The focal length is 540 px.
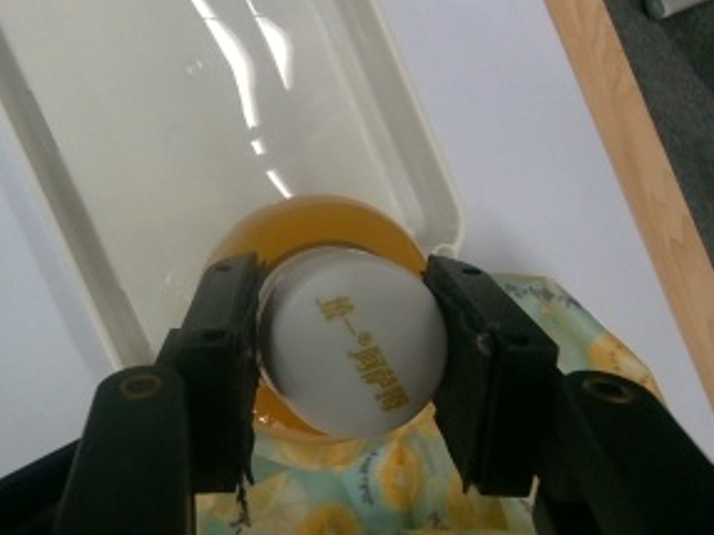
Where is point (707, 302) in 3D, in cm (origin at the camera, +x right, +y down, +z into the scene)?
(27.8, 2.8, 47.0)

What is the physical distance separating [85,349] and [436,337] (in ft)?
0.795

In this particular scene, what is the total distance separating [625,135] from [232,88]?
1.014 feet

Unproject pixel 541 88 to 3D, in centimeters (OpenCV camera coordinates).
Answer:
(12.3, -12.2, 38.8)

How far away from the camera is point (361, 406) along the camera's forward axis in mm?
87

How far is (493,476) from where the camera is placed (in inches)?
3.22

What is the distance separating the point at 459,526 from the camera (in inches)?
12.56

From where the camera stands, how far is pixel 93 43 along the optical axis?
10.86 inches

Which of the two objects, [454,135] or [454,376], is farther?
[454,135]

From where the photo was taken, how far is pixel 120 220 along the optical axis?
280 millimetres

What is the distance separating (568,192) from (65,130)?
0.323 metres

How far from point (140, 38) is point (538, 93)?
261 mm

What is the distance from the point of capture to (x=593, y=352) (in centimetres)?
30.5

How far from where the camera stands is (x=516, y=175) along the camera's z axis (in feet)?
1.242

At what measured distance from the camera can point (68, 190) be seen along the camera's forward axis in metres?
0.270

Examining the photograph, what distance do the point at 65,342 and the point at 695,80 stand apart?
1441 millimetres

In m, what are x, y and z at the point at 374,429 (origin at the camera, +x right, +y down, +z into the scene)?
(0.003, 0.026, 0.087)

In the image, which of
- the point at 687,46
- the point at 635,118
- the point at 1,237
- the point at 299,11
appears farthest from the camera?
the point at 687,46

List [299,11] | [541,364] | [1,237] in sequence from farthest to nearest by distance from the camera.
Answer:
[299,11] → [1,237] → [541,364]

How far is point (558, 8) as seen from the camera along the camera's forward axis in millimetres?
412

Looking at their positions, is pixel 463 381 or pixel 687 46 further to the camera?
pixel 687 46

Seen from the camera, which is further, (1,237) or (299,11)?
(299,11)

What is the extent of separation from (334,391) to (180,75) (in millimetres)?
261
